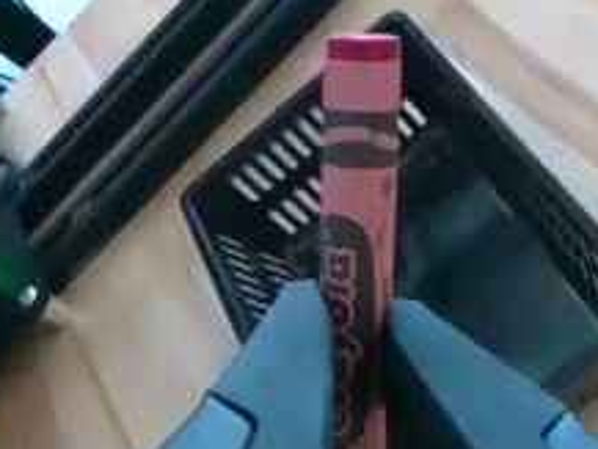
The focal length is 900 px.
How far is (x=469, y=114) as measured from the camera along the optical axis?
294 millimetres

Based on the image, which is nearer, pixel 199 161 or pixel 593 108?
pixel 593 108

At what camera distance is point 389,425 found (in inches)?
3.69

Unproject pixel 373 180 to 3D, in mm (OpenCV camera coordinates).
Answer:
(8, -5, 99)

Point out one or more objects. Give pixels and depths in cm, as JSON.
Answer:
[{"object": "basket", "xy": [480, 246], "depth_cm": 32.3}, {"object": "red-pink crayon", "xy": [362, 166], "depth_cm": 9.9}]

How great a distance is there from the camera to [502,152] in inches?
11.07

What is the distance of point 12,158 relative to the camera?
1.738 ft

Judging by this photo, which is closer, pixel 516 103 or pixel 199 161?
pixel 516 103

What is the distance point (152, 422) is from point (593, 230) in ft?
0.702

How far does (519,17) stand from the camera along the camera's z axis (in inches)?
14.35

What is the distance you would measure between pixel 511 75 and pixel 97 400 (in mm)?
228

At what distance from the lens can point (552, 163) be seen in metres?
0.326

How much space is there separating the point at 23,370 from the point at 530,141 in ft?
0.880

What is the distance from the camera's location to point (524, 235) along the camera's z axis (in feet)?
1.030

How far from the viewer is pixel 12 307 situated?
16.76 inches

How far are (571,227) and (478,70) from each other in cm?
12.9

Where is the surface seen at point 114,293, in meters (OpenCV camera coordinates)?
(-0.088, 0.033, 0.430)

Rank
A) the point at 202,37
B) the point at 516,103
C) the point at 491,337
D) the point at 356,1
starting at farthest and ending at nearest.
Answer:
the point at 202,37
the point at 356,1
the point at 516,103
the point at 491,337
